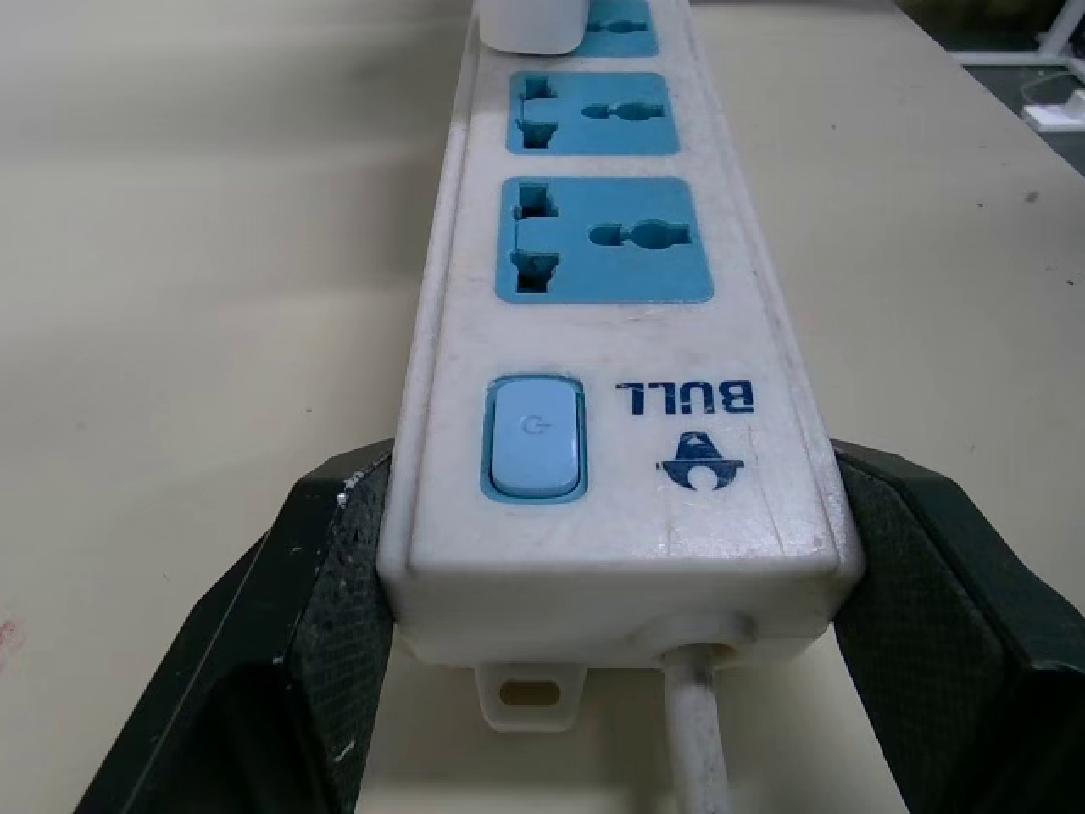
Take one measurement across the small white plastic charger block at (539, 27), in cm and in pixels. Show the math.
Real size ≈ 2.3 cm
Endpoints: (480, 27), (584, 27)
Size in the image = 584 - 480 = 104 px
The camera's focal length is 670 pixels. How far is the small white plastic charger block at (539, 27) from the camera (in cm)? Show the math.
Depth = focal length * real size / size in the image = 670 * 2.3 / 104 = 14.8 cm
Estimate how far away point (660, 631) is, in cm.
8.2
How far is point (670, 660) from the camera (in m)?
0.084
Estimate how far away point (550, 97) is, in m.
0.140
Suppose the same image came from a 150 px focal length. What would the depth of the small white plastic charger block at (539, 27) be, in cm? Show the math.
Depth = focal length * real size / size in the image = 150 * 2.3 / 104 = 3.3 cm
